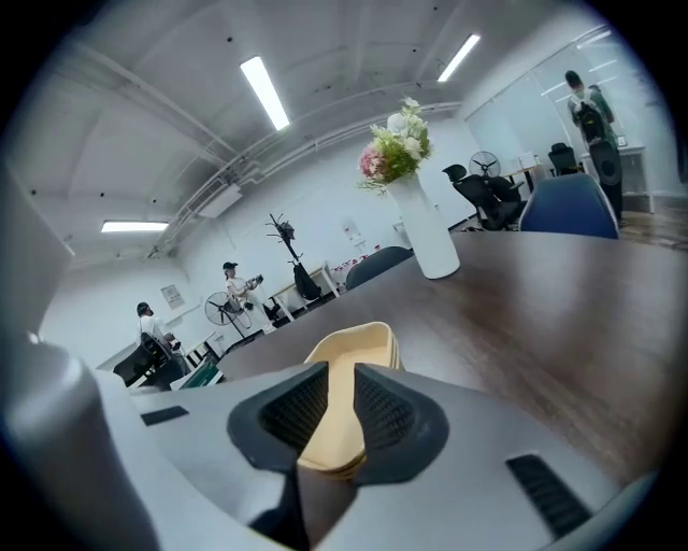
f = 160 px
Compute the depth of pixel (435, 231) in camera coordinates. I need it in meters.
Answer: Approximately 0.302 m.
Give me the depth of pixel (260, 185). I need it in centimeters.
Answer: 287.6 cm.
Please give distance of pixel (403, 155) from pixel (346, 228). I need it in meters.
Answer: Just about 2.972 m.
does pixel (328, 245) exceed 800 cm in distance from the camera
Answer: nope
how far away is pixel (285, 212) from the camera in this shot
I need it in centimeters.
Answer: Its depth is about 301.8 cm.
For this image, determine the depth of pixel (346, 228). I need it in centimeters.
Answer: The camera is 309.2 cm from pixel (346, 228).
